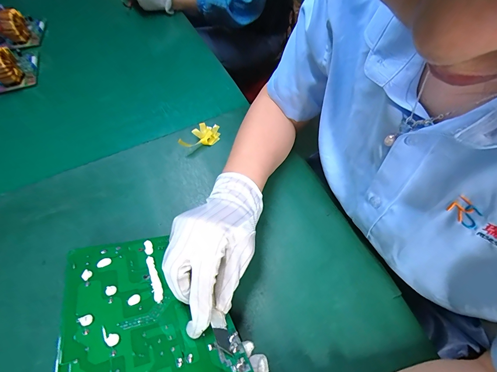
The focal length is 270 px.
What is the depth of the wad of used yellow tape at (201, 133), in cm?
45.1
